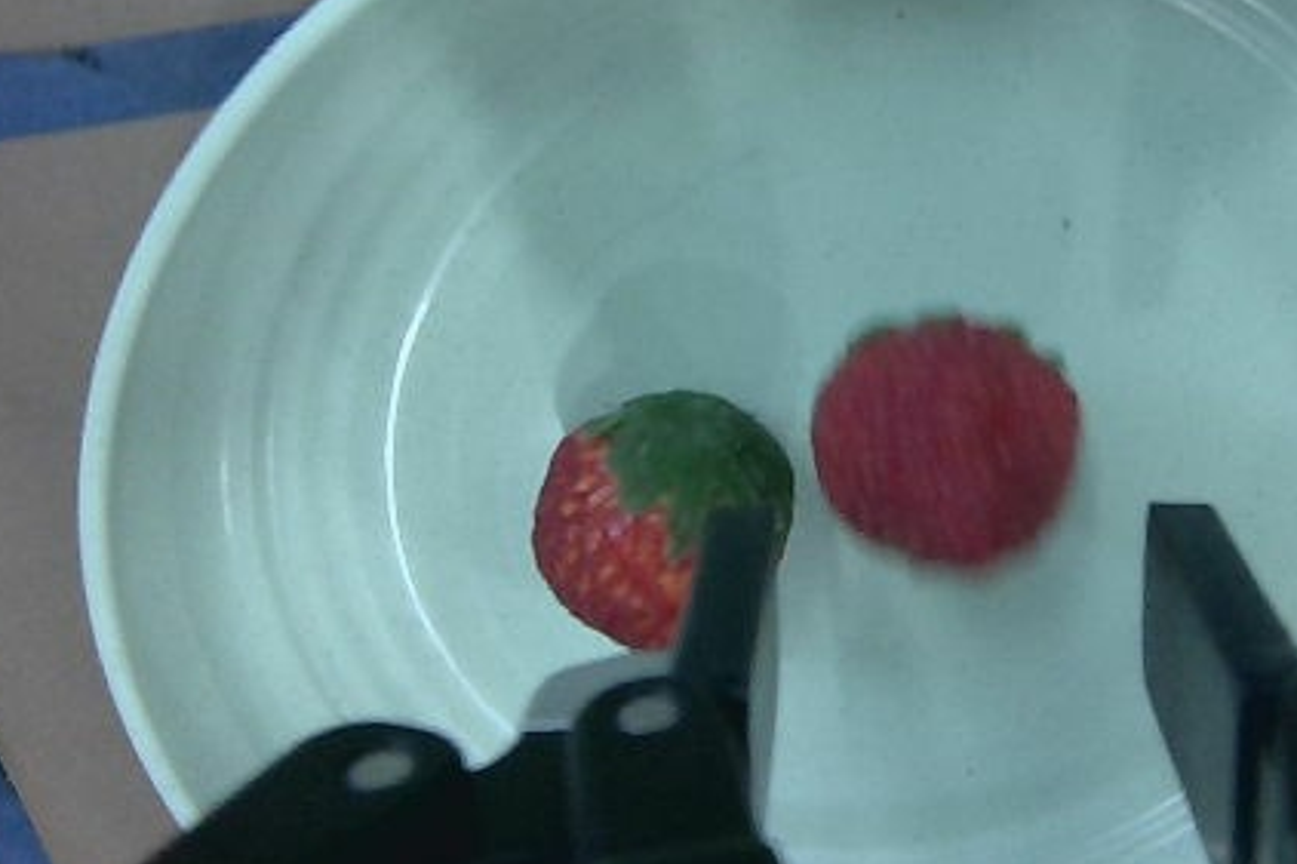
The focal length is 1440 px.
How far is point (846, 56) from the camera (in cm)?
17.3
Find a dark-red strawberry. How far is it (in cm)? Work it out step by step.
Location: (637, 478)
Edge pixels: (559, 594), (749, 419)
Size in the image = √((749 - 559)² + (594 - 419)²) = 258 px
Actual size ≈ 3.1 cm
Distance from the camera = focal length · actual size / size in the image = 1440 · 3.1 / 258 = 17.3 cm
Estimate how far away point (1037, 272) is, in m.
0.189
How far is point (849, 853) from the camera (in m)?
0.220
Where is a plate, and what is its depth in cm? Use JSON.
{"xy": [788, 63], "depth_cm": 17.2}
